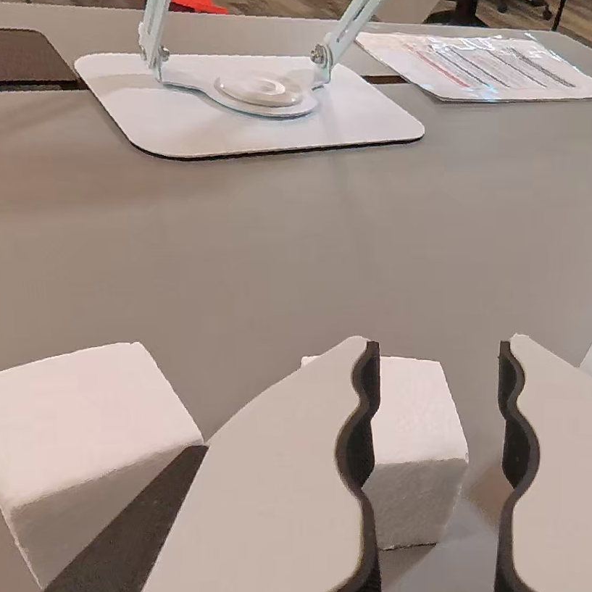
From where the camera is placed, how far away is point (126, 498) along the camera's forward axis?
17.3 centimetres

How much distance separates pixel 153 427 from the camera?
176 millimetres

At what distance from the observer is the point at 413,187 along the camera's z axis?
0.421 meters

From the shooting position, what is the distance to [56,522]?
166 millimetres

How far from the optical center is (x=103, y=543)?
8.2 cm

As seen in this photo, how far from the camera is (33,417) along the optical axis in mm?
178

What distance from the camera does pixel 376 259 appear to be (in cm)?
34.4
